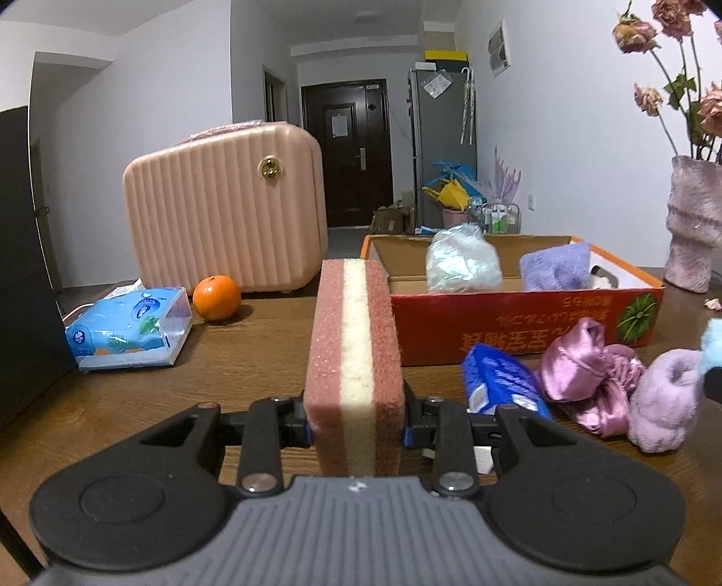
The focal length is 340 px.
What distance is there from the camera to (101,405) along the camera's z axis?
0.243 metres

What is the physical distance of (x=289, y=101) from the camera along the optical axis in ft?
11.916

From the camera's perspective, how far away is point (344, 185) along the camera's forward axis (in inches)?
179.85

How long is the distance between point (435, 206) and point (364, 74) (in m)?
2.557

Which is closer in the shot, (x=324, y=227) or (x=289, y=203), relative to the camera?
(x=289, y=203)

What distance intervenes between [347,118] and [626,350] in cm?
474.7

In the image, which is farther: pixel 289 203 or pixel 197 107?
pixel 197 107

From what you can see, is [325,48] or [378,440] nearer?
[378,440]

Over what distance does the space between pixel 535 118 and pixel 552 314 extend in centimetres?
168.7

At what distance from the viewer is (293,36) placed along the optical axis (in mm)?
3186

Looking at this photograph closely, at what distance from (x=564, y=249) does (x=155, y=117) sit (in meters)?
3.163

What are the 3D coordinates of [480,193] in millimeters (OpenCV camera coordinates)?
(828, -745, 2126)

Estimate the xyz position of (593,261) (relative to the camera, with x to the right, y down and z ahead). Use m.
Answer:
(0.326, -0.057, 0.387)

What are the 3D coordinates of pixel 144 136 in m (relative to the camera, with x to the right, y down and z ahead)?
(-1.903, -1.469, 2.282)

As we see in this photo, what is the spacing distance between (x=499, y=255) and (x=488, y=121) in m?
2.297

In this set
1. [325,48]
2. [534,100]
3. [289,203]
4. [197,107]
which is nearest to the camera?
[289,203]

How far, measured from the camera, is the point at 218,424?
89 mm

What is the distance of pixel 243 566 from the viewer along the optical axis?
3.6 cm

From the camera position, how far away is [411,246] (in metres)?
0.475

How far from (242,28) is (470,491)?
3.384 m

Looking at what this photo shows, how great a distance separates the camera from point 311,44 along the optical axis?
136.85 inches

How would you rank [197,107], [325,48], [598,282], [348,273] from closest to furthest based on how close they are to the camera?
1. [348,273]
2. [598,282]
3. [197,107]
4. [325,48]

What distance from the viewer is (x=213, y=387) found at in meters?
0.278
